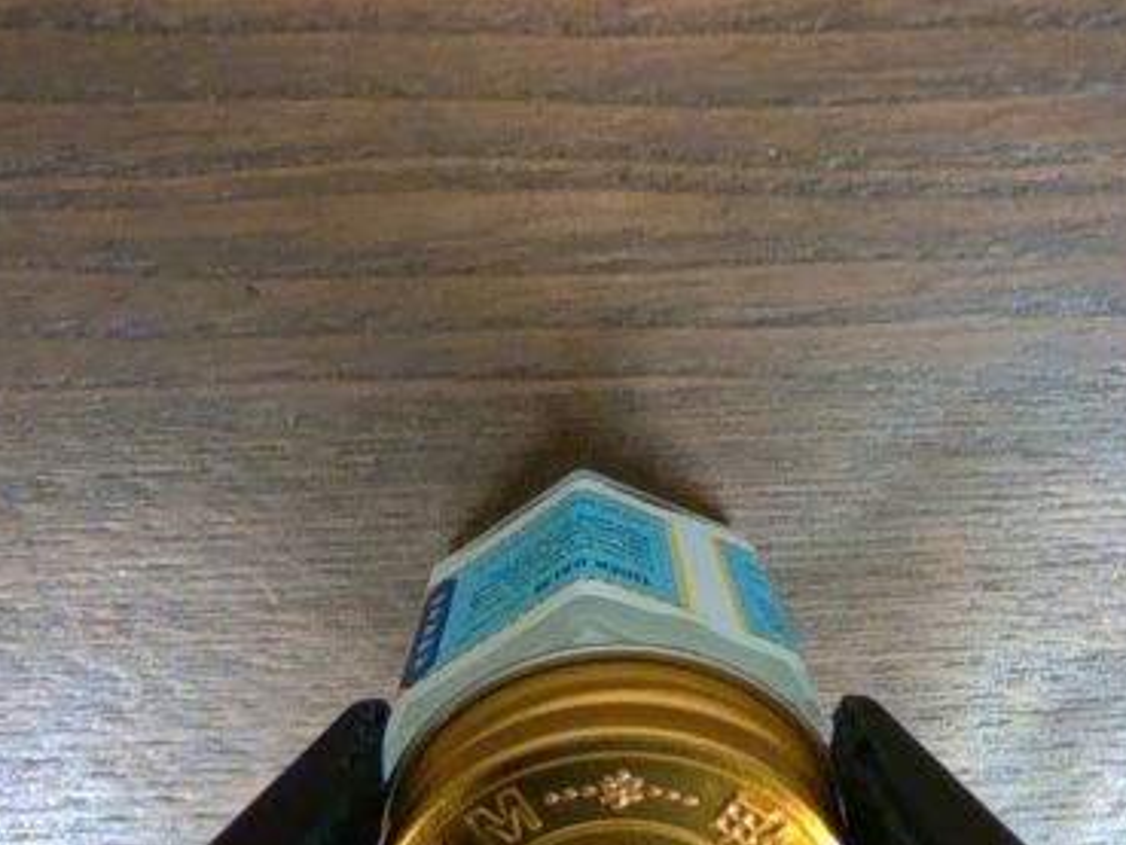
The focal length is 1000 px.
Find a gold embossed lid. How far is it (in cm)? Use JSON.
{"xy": [611, 806], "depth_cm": 7.4}
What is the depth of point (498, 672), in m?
0.08
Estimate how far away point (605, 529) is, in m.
0.11
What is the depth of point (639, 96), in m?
0.11
